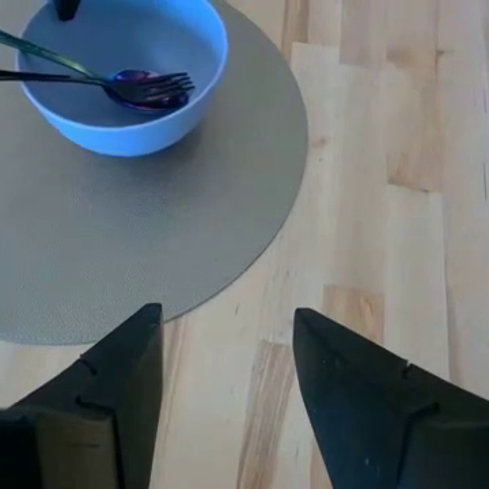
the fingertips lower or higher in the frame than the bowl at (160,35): lower
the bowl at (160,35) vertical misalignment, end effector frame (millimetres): up by 96
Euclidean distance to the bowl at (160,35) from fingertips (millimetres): 315
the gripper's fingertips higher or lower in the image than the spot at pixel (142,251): lower
